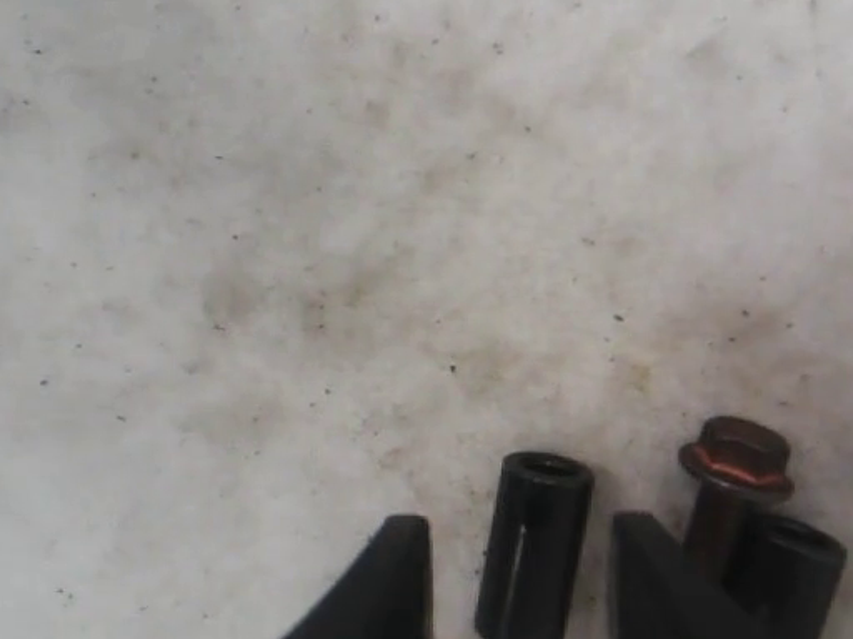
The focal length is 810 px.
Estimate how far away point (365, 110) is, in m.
0.157
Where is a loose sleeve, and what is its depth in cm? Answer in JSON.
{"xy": [535, 551], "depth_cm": 14.7}
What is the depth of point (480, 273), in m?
0.157
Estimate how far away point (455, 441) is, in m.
0.162
